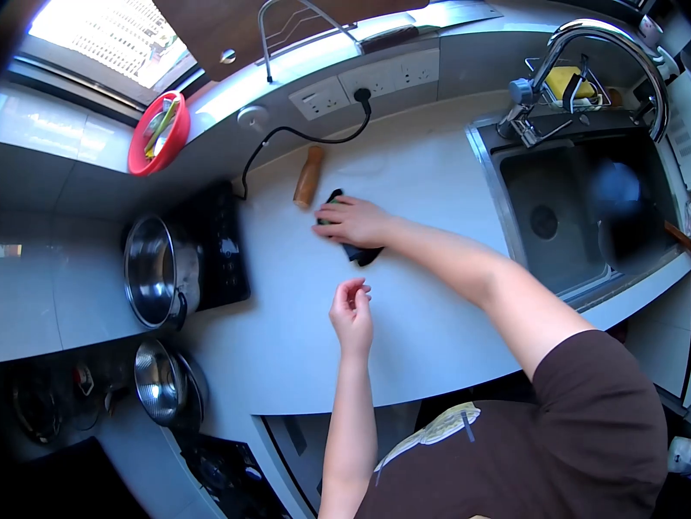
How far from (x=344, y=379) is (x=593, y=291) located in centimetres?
57.7

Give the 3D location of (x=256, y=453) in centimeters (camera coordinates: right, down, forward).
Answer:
(-27.7, 57.3, 60.3)

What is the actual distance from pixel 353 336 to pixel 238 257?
0.326 m

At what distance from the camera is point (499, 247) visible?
445 mm

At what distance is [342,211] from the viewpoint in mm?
499

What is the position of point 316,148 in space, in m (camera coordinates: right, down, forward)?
(-0.063, -0.232, 0.520)

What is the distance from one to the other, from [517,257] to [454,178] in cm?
20.1

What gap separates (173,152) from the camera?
378 millimetres

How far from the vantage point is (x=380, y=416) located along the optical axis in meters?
2.098

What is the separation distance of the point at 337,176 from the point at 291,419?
77.9cm

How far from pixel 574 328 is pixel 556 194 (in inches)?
22.61

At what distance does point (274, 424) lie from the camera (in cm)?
71.5

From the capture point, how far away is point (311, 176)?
0.529 metres

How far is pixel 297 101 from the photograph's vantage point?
0.385m

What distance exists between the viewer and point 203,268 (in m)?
0.540

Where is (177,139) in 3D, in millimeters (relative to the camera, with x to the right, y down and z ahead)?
(-300, -210, 363)

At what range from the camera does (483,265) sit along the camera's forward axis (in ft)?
0.967
